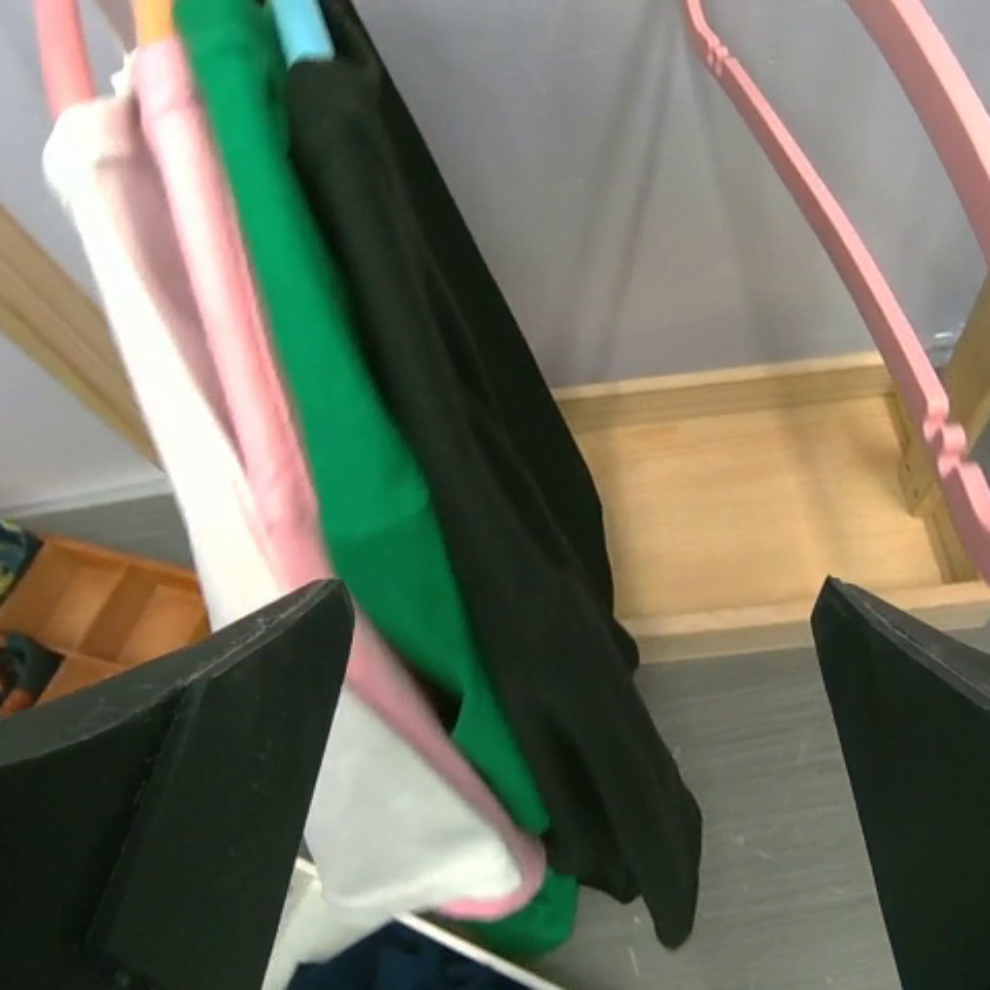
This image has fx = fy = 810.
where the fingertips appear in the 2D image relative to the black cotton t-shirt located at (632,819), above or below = above
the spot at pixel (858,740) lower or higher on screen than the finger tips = lower
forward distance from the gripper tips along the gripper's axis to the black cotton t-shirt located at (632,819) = 0.01 m
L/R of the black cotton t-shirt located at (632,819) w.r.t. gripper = right
